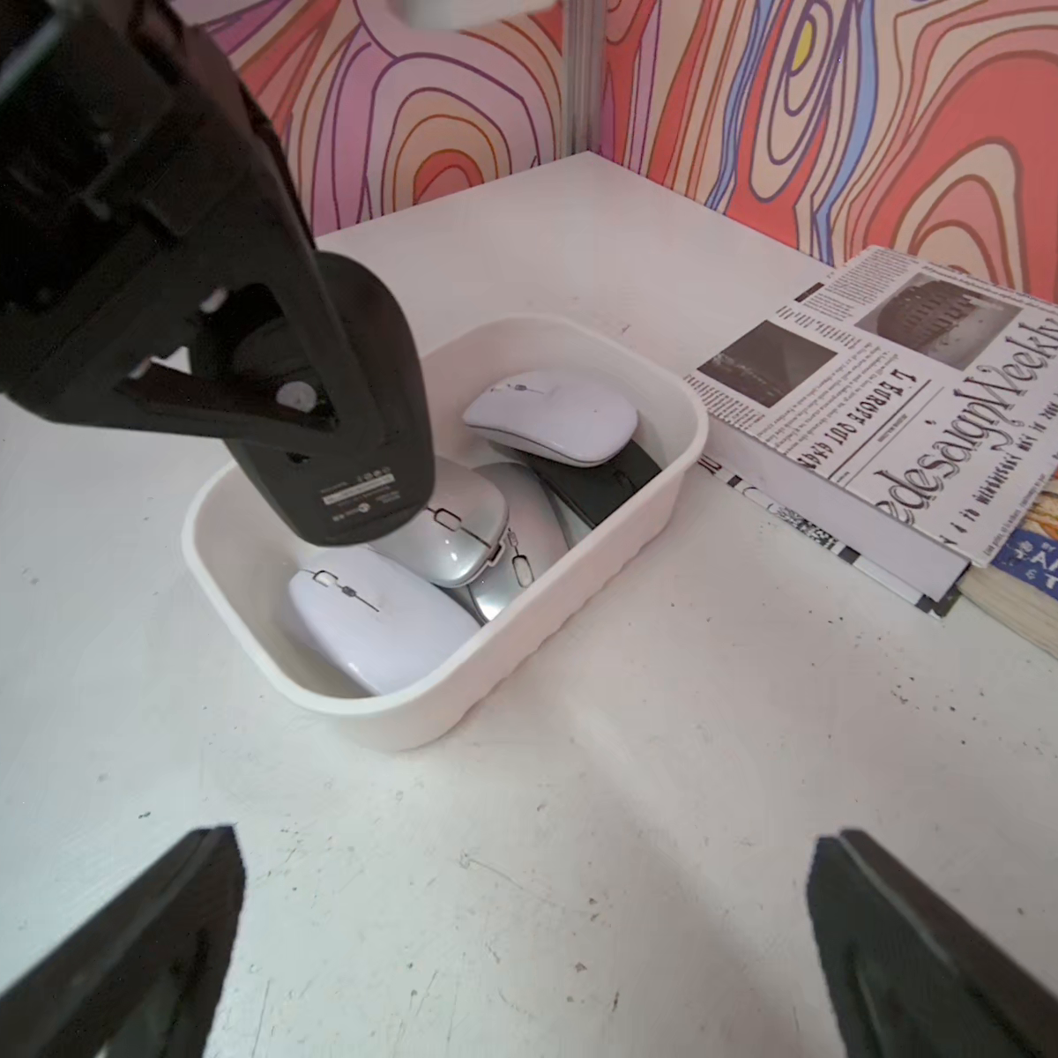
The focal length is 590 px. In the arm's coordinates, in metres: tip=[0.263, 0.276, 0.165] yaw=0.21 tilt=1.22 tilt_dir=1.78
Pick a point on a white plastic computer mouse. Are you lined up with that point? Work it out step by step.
White plastic computer mouse: at (562, 416)
Going straight down, the gripper lands at: (534, 1006)
Error right in the image ≈ 0.012 m
Error up in the image ≈ 0.250 m
Image right, in the arm's axes = (cos(yaw), sin(yaw)) = (cos(0.21), sin(0.21)) = (0.978, 0.208)
Image up, in the arm's axes = (-sin(yaw), cos(yaw)) = (-0.208, 0.978)
Move = error right * image right + error up * image up = 0.012 * (0.978, 0.208) + 0.250 * (-0.208, 0.978) = (-0.040, 0.247) m
Target = tip + move = (0.263, 0.276) + (-0.040, 0.247) = (0.223, 0.523) m
Length of the move = sqrt((-0.040)^2 + 0.247^2) = 0.250 m
Lined up (within 0.02 m)? 0.250 >= 0.02, so no
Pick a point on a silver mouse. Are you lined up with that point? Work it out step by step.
Silver mouse: at (532, 541)
Going straight down, the gripper lands at: (534, 1006)
Error right in the image ≈ -0.004 m
Error up in the image ≈ 0.179 m
Image right, in the arm's axes = (cos(yaw), sin(yaw)) = (cos(0.21), sin(0.21)) = (0.978, 0.208)
Image up, in the arm's axes = (-sin(yaw), cos(yaw)) = (-0.208, 0.978)
Move = error right * image right + error up * image up = -0.004 * (0.978, 0.208) + 0.179 * (-0.208, 0.978) = (-0.041, 0.174) m
Target = tip + move = (0.263, 0.276) + (-0.041, 0.174) = (0.222, 0.450) m
Length of the move = sqrt((-0.041)^2 + 0.174^2) = 0.179 m
Lined up (within 0.02 m)? 0.179 >= 0.02, so no
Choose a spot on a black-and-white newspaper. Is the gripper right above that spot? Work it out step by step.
Black-and-white newspaper: at (914, 380)
Going straight down, the gripper lands at: (534, 1006)
Error right in the image ≈ 0.228 m
Error up in the image ≈ 0.282 m
Image right, in the arm's axes = (cos(yaw), sin(yaw)) = (cos(0.21), sin(0.21)) = (0.978, 0.208)
Image up, in the arm's axes = (-sin(yaw), cos(yaw)) = (-0.208, 0.978)
Move = error right * image right + error up * image up = 0.228 * (0.978, 0.208) + 0.282 * (-0.208, 0.978) = (0.164, 0.323) m
Target = tip + move = (0.263, 0.276) + (0.164, 0.323) = (0.427, 0.599) m
Length of the move = sqrt(0.164^2 + 0.323^2) = 0.362 m
Lined up (within 0.02 m)? 0.362 >= 0.02, so no
